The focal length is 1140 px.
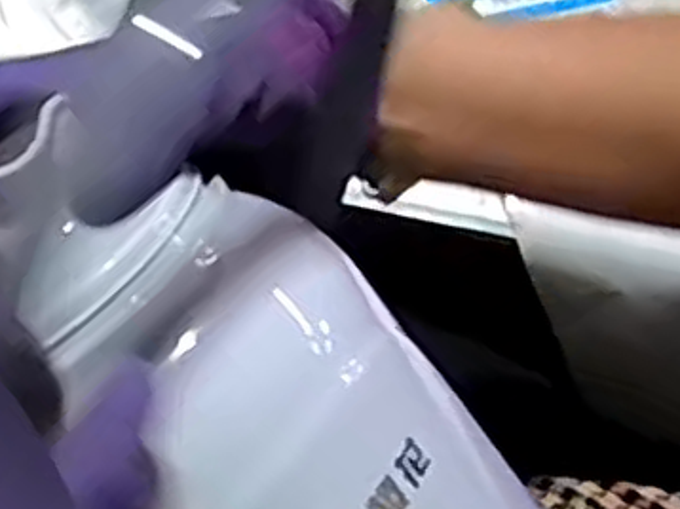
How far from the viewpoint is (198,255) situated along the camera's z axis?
1.105 ft

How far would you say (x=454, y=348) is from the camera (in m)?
0.675

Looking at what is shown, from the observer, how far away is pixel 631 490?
1.893 feet

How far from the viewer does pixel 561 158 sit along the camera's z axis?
426 mm

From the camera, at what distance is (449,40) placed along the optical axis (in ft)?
1.265

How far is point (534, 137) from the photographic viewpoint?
16.43 inches

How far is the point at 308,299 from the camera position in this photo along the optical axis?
1.158ft

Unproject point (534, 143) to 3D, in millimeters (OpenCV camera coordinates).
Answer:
(69, -40, 419)

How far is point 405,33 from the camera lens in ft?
1.236

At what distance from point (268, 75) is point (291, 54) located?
0.020m

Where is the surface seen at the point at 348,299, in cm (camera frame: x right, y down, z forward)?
(0.2, 1.4, 36.0)

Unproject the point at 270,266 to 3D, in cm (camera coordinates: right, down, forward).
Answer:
(-2.2, 0.4, 34.9)

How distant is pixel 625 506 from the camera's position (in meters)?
0.579
